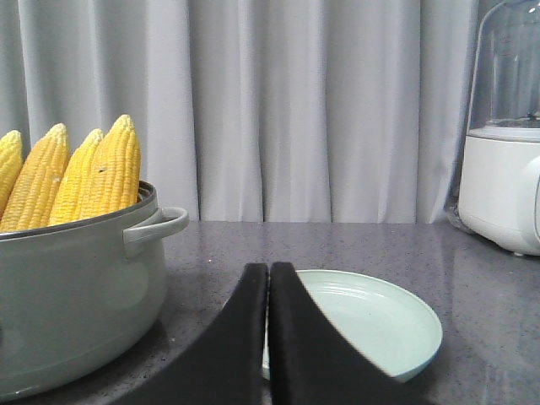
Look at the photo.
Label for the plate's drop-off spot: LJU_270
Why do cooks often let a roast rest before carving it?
Resting helps the meat hold on to its juices when it's cut.
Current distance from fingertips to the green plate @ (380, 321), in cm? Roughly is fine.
31 centimeters
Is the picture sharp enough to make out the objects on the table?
Yes, the objects on the table look clear and are evenly lit.
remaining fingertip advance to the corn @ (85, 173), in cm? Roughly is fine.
31 centimeters
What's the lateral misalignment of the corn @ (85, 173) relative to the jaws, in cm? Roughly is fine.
Left 18 centimeters
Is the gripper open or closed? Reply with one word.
Closed
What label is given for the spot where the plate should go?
The label given is LJU_270.
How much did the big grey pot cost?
I can't tell the pot's price from a photo.
